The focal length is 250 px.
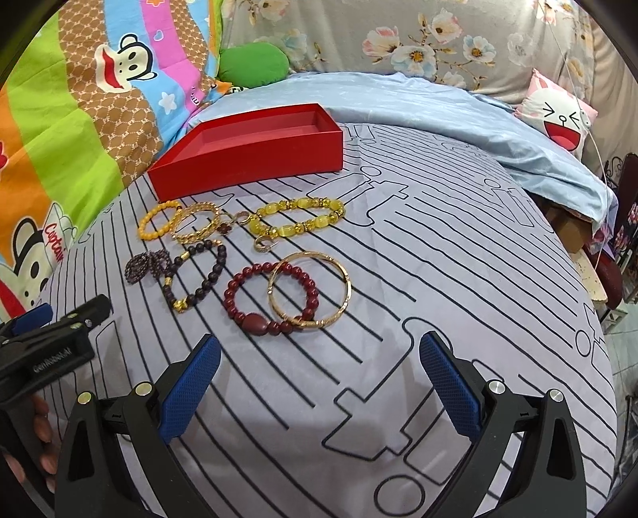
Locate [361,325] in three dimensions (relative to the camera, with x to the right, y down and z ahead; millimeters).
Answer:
(26, 35, 148)

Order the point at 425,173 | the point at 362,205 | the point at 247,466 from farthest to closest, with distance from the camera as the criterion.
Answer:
the point at 425,173, the point at 362,205, the point at 247,466

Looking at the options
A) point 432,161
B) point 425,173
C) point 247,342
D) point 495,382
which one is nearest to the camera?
point 495,382

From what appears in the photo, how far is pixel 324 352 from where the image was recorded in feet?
0.451

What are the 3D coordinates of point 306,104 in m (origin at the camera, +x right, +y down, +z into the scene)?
(-0.026, -0.317, 0.404)

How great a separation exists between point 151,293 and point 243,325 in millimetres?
98

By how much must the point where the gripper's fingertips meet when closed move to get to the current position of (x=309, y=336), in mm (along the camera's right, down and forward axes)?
(-8, 4, 16)

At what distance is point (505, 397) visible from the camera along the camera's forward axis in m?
0.056

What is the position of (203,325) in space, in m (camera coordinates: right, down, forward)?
(-0.079, 0.039, 0.152)

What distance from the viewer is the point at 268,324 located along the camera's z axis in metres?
0.147

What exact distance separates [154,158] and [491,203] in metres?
0.603

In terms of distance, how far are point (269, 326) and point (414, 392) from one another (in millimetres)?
93

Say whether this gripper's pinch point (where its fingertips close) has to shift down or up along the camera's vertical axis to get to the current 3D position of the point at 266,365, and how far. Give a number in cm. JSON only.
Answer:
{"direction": "down", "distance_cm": 2.0}

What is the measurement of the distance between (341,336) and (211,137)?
18.44 inches

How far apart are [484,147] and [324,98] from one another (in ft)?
1.281

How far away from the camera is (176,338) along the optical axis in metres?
0.145

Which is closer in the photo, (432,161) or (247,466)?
(247,466)

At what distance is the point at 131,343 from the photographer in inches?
5.48

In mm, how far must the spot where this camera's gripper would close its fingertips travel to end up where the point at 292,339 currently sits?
24

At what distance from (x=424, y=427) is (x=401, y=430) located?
1.3cm

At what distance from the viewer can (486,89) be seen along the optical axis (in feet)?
2.511

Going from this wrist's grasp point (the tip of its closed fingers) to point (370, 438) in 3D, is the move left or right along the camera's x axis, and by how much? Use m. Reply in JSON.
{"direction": "right", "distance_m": 0.024}

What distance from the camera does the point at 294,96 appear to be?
0.542 m

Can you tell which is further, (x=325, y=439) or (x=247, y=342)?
(x=247, y=342)

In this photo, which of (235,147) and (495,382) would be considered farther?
(235,147)

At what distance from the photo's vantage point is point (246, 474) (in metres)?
0.089

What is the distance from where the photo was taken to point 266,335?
147 mm
